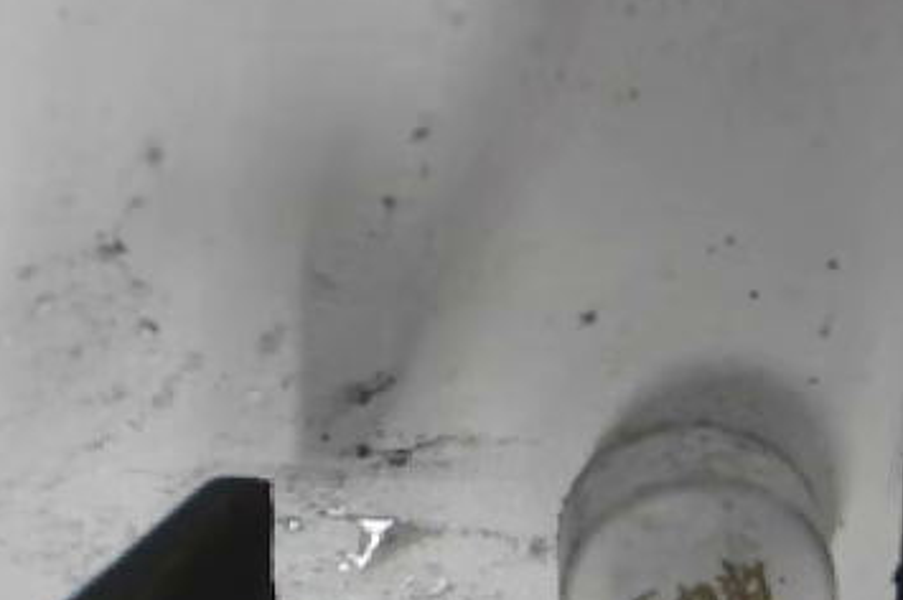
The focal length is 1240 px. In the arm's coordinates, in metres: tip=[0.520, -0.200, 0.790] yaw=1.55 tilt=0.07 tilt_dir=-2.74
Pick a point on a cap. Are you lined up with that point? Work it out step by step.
Cap: at (698, 573)
Spot straight below the gripper: (595, 547)
Gap right in the picture ≈ 0.011 m
Gap up in the picture ≈ -0.003 m
Picture right, in the arm's axes = (cos(yaw), sin(yaw)) = (cos(1.55), sin(1.55)) = (0.021, 1.000)
Picture up, in the arm's axes = (-sin(yaw), cos(yaw)) = (-1.000, 0.021)
Move = gap right · picture right + gap up · picture up = 0.011 · (0.021, 1.000) + (-0.003) · (-1.000, 0.021) = (0.003, 0.011) m
Target = tip + move = (0.520, -0.200) + (0.003, 0.011) = (0.523, -0.189) m
Distance to move = √(0.003² + 0.011²) = 0.011 m
Lined up (within 0.02 m)? 0.011 < 0.02, so yes
